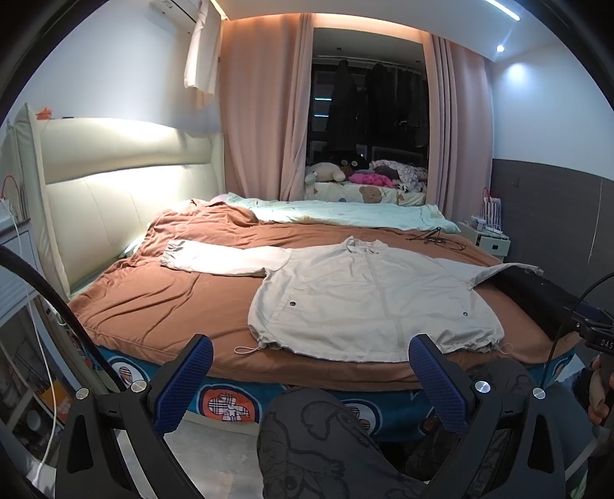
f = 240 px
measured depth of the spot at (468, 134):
1.517m
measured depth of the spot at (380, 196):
1.952m
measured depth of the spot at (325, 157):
2.334m
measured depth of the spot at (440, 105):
1.421m
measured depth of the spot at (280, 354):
0.409m
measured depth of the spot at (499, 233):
1.551m
